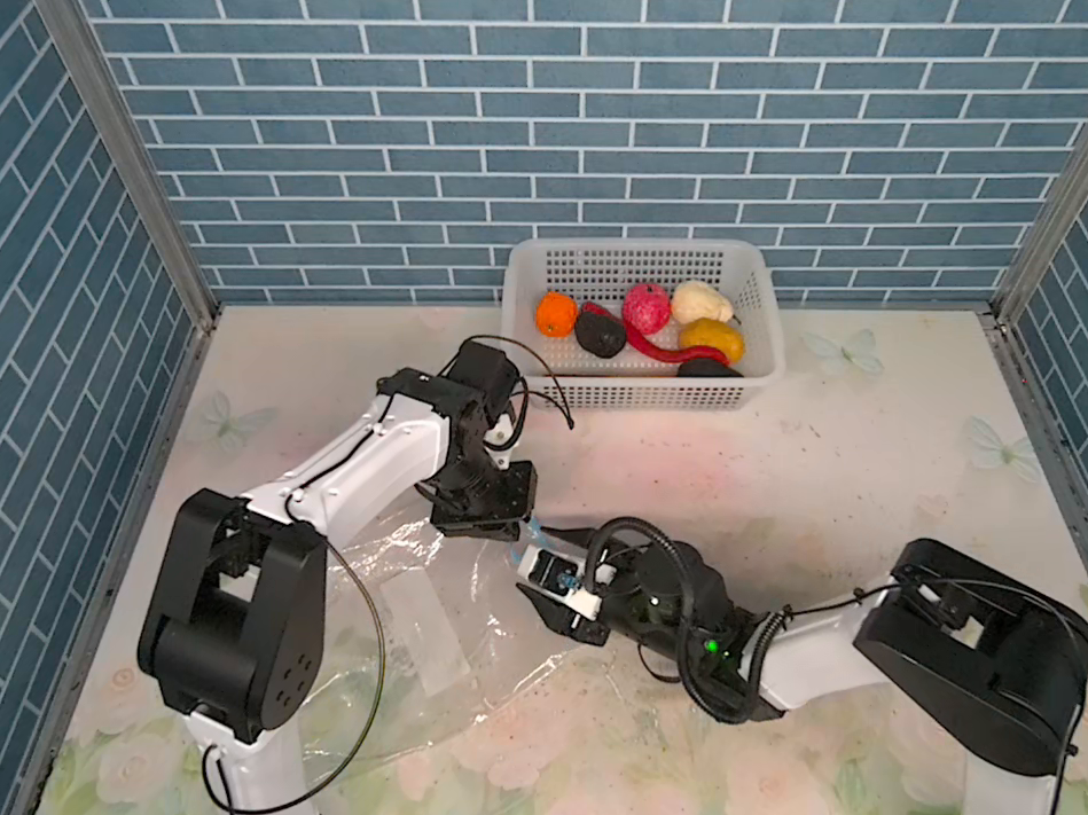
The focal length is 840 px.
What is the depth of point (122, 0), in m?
0.923
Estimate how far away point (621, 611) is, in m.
0.780
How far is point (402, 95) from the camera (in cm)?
100.8
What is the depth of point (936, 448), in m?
1.088
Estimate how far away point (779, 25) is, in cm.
94.4
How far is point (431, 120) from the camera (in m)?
1.038
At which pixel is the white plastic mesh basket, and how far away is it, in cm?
(555, 371), 116.3 cm
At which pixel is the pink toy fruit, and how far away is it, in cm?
(647, 306), 115.6 cm
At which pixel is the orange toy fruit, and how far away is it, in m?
(555, 314), 1.161 m
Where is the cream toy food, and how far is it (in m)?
(693, 300), 1.163 m
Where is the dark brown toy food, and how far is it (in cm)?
(601, 334), 113.6 cm
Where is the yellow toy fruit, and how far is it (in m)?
(697, 332), 1.125 m
